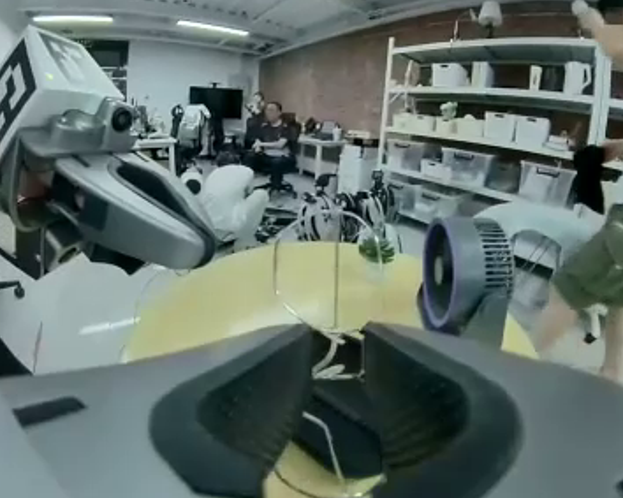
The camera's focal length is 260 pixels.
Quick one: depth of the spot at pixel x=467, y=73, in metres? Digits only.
1.82

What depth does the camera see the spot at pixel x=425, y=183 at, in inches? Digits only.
98

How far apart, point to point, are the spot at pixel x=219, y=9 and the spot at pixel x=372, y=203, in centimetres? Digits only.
396

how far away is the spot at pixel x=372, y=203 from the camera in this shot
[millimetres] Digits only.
2340

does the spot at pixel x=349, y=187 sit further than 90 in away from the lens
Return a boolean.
true

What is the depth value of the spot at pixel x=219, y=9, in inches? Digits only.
120

